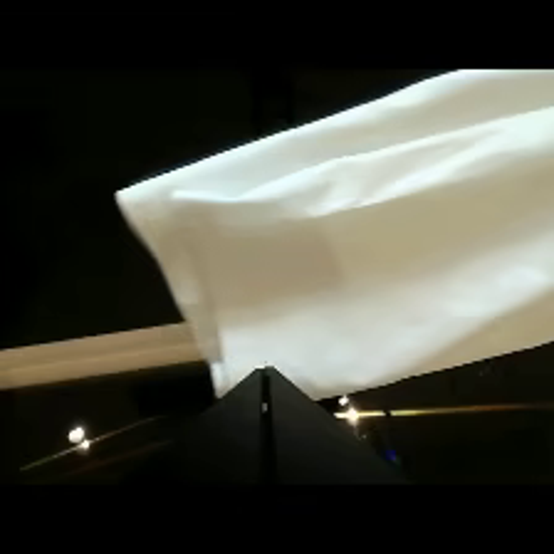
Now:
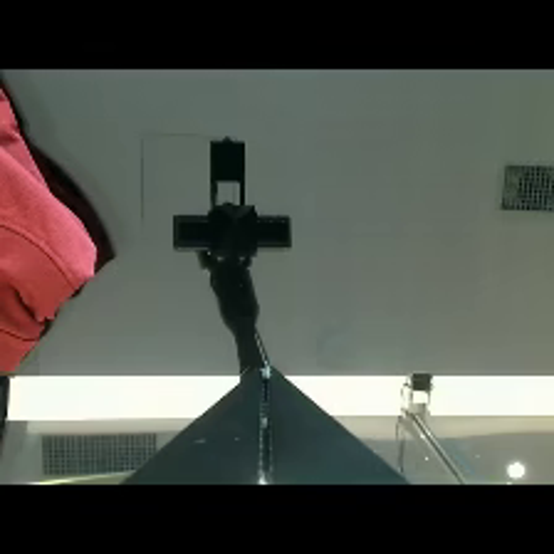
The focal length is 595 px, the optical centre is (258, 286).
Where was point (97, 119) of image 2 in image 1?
out of view
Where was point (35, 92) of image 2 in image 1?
out of view
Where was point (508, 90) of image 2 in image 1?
out of view
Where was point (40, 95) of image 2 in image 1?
out of view
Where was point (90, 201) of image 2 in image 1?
out of view
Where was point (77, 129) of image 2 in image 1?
out of view
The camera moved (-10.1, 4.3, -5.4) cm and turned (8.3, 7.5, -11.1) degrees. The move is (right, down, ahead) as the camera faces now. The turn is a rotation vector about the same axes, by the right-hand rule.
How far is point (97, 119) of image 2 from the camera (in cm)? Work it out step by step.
In image 1: out of view, so can't triangulate
Estimated depth ~ 40.8 cm
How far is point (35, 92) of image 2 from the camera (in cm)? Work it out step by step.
In image 1: out of view, so can't triangulate
Estimated depth ~ 40.3 cm
